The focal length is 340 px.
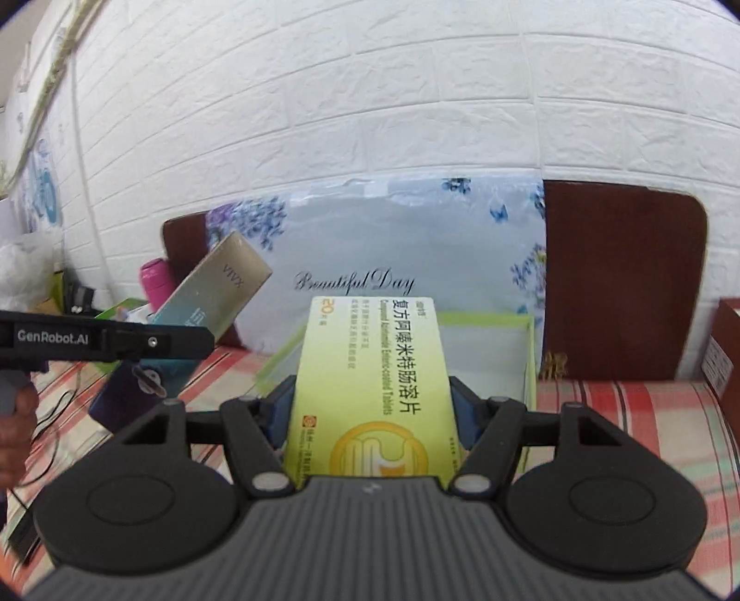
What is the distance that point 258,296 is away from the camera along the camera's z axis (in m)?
0.52

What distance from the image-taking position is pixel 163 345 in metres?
0.14

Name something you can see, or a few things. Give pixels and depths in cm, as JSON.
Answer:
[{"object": "yellow tablet box", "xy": [370, 384], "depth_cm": 12.7}, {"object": "green box", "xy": [490, 352], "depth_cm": 39.9}]

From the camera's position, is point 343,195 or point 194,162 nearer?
point 343,195

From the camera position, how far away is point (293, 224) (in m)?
0.44

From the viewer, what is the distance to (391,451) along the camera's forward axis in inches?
4.27

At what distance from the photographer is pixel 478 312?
1.287 ft

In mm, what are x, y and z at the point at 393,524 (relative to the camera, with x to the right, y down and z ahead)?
(4, 35, 46)

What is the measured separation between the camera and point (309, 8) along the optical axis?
31.6 centimetres

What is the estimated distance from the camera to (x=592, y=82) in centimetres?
25.1

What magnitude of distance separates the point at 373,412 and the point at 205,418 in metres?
0.06

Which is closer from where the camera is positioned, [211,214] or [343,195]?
[343,195]

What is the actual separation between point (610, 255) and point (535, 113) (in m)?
0.17

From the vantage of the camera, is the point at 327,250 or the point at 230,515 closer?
the point at 230,515

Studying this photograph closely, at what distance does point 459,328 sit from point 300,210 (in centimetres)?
24.9

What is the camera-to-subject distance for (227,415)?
8.2 centimetres

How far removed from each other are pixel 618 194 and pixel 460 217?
0.590ft

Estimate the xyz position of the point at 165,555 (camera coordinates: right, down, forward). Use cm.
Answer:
(-3.0, 3.7, 3.3)
